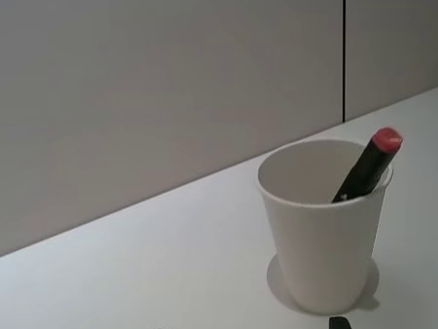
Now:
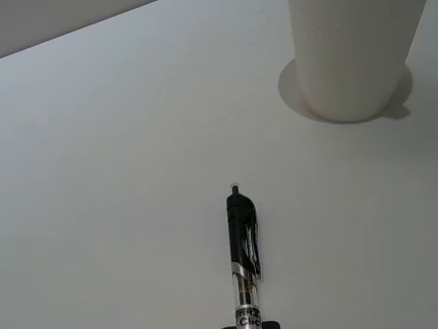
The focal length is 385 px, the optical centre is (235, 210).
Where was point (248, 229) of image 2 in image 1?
out of view
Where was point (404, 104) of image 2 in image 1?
[374, 296]
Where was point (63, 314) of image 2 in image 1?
out of view
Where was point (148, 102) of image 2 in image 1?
[155, 293]
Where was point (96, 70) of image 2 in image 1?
[111, 259]
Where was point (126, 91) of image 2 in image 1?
[136, 280]
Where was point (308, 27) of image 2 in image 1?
[287, 250]
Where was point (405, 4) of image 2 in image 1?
[359, 237]
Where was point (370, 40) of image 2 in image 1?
[336, 260]
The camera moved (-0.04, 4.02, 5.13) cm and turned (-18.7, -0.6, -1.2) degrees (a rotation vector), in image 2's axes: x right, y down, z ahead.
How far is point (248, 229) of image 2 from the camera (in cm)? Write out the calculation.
Same point in image 1: out of view, so can't triangulate
Depth by eye: about 20.2 cm
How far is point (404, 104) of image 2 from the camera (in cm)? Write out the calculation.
Same point in image 1: (374, 296)
Lens distortion: small
Corrected for the turn = (374, 296) rotated by (18.7, 0.6, 1.2) degrees = (375, 172)
Shift in y = 172 - 104 = 68 px
Pixels from centre = 172 - 210 = -38 px
Depth = (focal length * move down - pixels from centre * move ahead) / shift = (385 * 4.02 - (-38) * 5.13) / 68 = (1547.7 - (-194.94)) / 68 = 1742.64 / 68 = 25.6 cm
